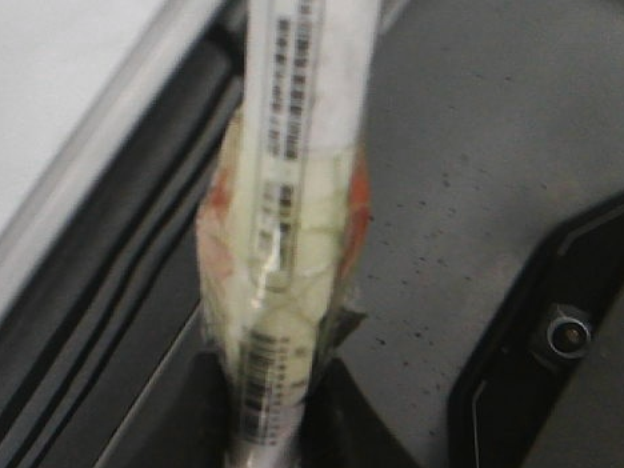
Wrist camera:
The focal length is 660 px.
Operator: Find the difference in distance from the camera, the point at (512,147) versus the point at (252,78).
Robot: 98.4 centimeters.
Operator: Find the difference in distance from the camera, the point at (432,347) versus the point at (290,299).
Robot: 93.9 centimeters.
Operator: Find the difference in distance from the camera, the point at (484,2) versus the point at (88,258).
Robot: 73.2 centimeters.
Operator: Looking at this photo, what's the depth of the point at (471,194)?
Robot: 105.6 centimeters.
